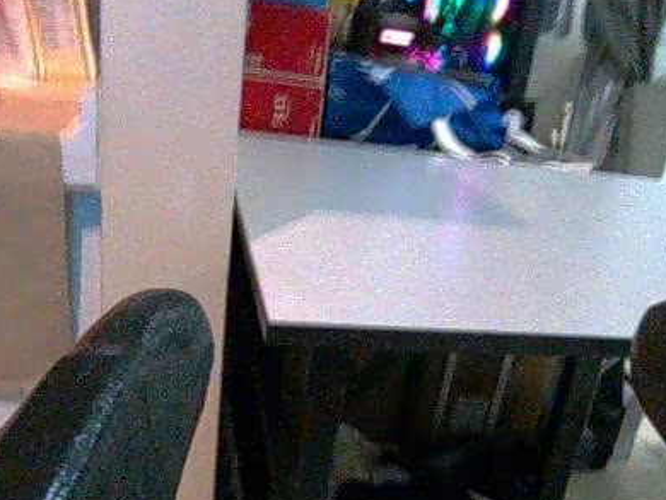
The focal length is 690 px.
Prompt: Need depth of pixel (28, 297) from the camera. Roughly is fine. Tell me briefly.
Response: Pixel (28, 297) has a depth from the camera of 54 centimetres.

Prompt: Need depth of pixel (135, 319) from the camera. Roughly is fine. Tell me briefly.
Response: Pixel (135, 319) has a depth from the camera of 9 centimetres.

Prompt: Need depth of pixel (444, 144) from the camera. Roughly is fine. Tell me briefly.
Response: Pixel (444, 144) has a depth from the camera of 124 centimetres.

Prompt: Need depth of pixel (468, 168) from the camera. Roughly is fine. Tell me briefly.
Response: Pixel (468, 168) has a depth from the camera of 105 centimetres.

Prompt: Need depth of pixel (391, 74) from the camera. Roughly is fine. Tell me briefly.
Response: Pixel (391, 74) has a depth from the camera of 123 centimetres.

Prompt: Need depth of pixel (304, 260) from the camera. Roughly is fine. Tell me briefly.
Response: Pixel (304, 260) has a depth from the camera of 56 centimetres.

